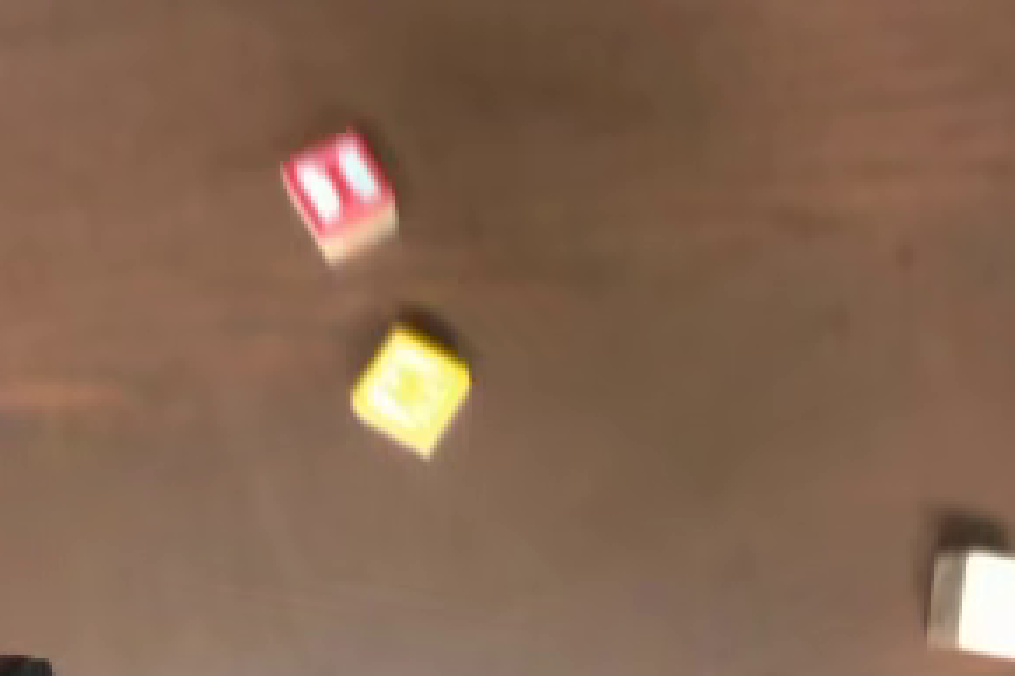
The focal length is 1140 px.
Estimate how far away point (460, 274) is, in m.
0.422
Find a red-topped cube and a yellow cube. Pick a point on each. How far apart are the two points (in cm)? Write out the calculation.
Red-topped cube: at (334, 176), depth ≈ 39.3 cm
Yellow cube: at (411, 390), depth ≈ 38.1 cm
Difference across the image ≈ 7.8 cm
Depth difference = 39.3 - 38.1 = 1.2 cm
Distance = √(difference across the image² + depth difference²) = √(7.8² + 1.2²) = 7.9 cm
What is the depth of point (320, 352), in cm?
41.1
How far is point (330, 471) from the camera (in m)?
0.402
